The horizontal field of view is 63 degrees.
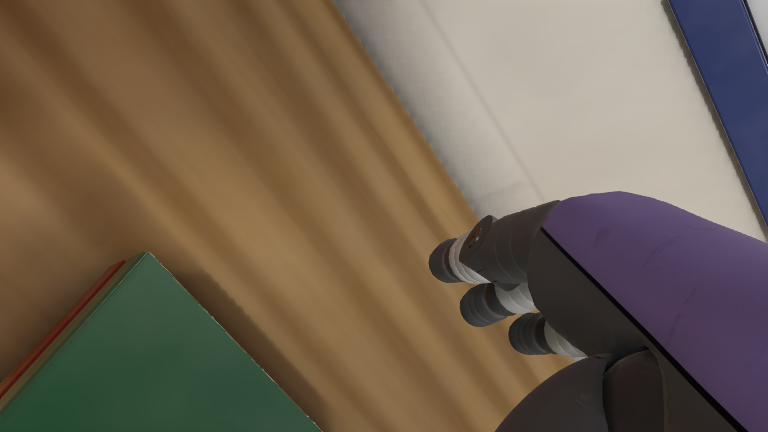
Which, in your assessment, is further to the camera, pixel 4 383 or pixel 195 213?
pixel 195 213

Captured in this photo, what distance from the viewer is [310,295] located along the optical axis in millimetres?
310

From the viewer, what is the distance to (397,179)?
0.41 meters

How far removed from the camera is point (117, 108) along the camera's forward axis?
0.25m

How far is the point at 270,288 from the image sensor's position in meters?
0.29

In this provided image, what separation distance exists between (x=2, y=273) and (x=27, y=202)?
0.03 metres

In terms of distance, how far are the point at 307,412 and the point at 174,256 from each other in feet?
0.31

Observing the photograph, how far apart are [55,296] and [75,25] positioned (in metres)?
0.11

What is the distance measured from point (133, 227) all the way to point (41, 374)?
0.254ft

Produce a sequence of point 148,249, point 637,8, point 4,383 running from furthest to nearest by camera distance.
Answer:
point 637,8, point 148,249, point 4,383

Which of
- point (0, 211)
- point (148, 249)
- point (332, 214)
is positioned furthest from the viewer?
point (332, 214)

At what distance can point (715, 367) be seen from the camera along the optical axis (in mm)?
66

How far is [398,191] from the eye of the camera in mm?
409

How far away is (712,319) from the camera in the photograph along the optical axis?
71 mm

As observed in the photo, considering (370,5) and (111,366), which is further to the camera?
(370,5)

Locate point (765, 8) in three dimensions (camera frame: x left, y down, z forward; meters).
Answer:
(-0.222, -0.121, 0.364)

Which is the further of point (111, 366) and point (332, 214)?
point (332, 214)

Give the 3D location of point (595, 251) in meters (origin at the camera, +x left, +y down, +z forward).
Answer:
(-0.035, 0.006, 0.102)

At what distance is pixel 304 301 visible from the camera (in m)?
0.30

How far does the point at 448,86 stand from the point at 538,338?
0.29 metres

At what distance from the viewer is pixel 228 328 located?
263mm

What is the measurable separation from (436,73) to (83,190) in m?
0.28

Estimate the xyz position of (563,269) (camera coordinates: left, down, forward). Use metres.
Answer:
(-0.031, 0.009, 0.108)
